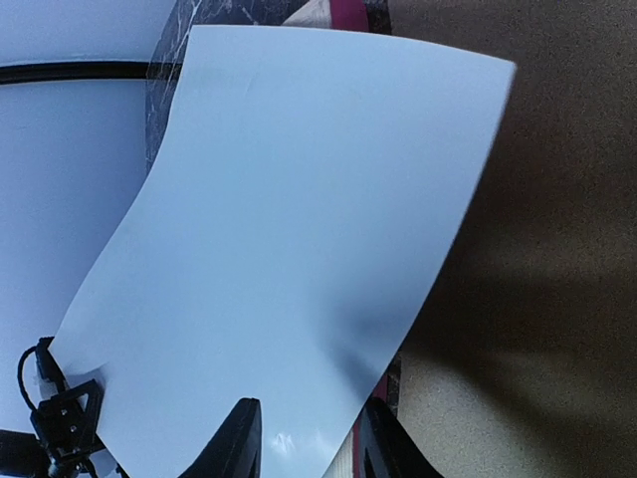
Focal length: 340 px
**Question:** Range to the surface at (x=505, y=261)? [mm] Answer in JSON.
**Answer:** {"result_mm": 83}

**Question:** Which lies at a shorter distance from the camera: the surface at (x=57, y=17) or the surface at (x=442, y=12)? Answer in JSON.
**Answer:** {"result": "surface at (x=442, y=12)"}

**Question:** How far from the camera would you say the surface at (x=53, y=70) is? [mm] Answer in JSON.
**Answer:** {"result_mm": 496}

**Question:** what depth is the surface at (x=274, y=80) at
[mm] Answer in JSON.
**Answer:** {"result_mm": 158}

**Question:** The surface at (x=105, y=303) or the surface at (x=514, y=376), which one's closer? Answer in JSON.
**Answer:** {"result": "surface at (x=514, y=376)"}

